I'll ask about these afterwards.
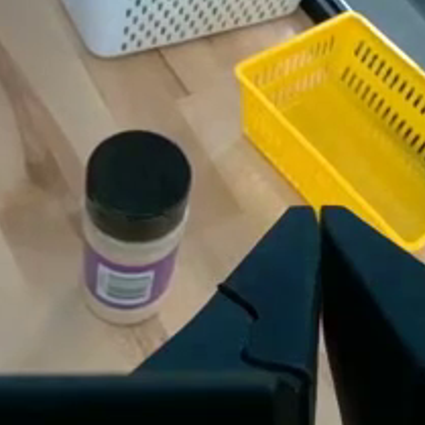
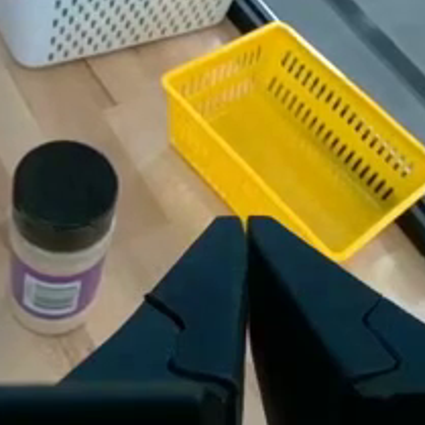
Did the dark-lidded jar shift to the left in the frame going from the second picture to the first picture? no
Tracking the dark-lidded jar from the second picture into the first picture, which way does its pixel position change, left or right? right
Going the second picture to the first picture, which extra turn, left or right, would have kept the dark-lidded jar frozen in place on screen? right
